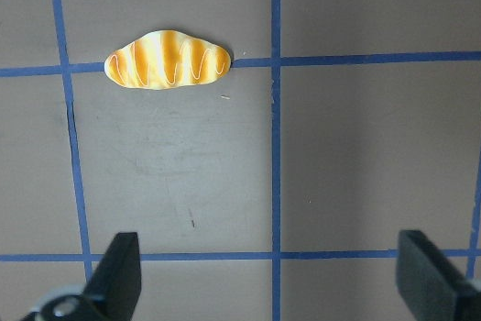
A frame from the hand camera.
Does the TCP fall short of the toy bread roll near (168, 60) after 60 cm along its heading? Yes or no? No
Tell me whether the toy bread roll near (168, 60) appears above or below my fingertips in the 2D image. In the 2D image, the toy bread roll near (168, 60) is above the fingertips.
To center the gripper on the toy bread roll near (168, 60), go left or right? Pretty sure it's left.
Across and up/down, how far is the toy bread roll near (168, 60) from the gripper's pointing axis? Move the gripper 9.1 cm left and 5.5 cm up.
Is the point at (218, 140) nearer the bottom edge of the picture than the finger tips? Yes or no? No.
